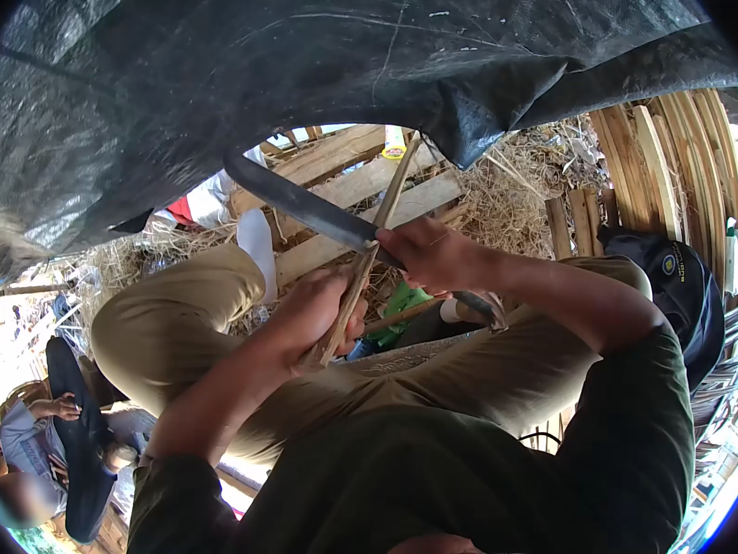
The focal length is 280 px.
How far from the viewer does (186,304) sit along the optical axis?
358mm

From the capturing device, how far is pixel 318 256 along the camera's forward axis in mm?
756

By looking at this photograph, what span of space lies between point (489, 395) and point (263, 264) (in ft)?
2.005

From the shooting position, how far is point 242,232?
0.736 metres

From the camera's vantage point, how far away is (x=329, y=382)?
0.427 metres

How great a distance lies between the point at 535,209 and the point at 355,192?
0.789m

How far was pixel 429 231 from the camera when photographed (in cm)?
28.1

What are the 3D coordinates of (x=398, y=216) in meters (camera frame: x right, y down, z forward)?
(0.079, -0.163, 0.756)

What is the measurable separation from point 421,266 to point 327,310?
0.101 meters

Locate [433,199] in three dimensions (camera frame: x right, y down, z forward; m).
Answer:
(0.177, -0.210, 0.741)

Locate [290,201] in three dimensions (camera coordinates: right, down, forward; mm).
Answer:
(-89, -86, 307)

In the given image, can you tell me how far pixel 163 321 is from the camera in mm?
307

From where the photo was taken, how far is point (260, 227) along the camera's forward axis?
73.0 centimetres

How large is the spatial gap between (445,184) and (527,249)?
610 mm

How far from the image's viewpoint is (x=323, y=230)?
30.9 cm

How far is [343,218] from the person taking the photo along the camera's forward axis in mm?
310

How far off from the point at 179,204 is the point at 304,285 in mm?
567
